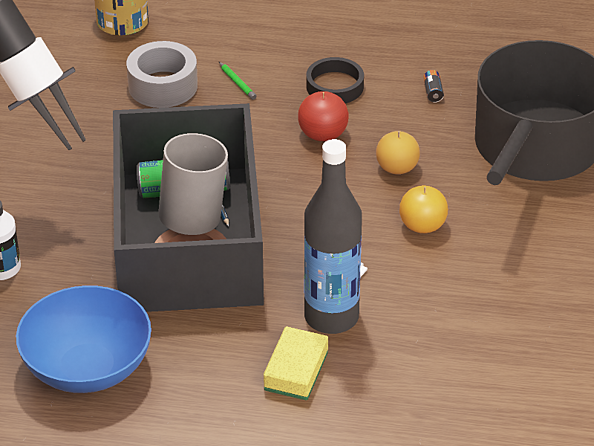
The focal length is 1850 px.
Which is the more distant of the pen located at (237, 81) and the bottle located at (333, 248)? pen
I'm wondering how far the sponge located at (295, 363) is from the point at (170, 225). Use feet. 1.0
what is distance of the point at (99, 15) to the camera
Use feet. 9.9
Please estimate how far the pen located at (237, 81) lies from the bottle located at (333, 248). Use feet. 1.9
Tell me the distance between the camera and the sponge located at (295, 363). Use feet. 8.0
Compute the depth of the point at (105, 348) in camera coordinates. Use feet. 8.2
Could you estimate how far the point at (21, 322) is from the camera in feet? 8.1
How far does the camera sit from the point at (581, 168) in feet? 9.1
